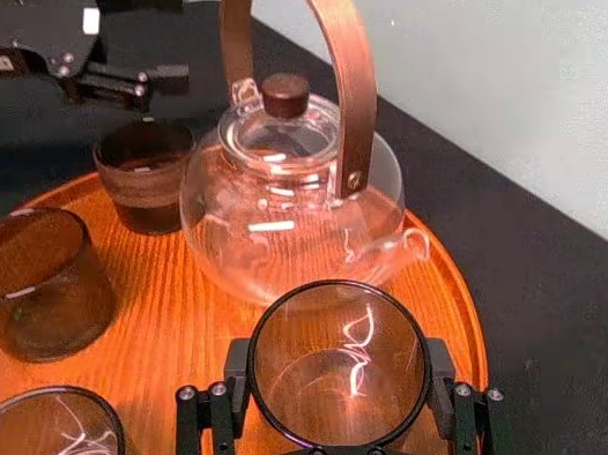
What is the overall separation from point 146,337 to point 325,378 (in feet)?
0.394

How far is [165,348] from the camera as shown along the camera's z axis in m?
0.265

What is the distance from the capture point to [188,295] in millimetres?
294

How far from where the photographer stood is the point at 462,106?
416 millimetres

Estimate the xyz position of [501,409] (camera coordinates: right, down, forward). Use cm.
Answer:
(6.4, 5.9, 14.6)

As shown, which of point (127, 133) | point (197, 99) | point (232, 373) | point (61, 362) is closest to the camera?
point (232, 373)

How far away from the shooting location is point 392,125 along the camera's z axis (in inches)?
17.95

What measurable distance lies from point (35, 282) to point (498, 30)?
15.05 inches

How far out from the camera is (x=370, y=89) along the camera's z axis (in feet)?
0.641

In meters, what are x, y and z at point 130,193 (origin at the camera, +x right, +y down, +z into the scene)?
(-0.115, -0.023, 0.304)

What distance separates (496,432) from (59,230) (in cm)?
25.1

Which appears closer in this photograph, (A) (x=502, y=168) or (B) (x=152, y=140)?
(B) (x=152, y=140)

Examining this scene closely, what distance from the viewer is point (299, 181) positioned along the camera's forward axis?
0.240 meters

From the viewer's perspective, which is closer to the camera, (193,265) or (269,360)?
(269,360)

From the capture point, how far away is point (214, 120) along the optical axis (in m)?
0.465

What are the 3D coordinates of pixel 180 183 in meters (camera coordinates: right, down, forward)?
(-0.077, -0.028, 0.288)

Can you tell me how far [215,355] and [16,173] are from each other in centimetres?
26.9

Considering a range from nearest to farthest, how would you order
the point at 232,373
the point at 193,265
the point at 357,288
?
the point at 232,373 → the point at 357,288 → the point at 193,265

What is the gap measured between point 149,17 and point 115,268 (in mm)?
533

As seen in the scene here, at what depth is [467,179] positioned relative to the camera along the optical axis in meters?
0.387

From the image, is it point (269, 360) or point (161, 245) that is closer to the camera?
point (269, 360)

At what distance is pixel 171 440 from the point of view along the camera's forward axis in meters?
0.226

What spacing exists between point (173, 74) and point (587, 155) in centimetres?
29.7
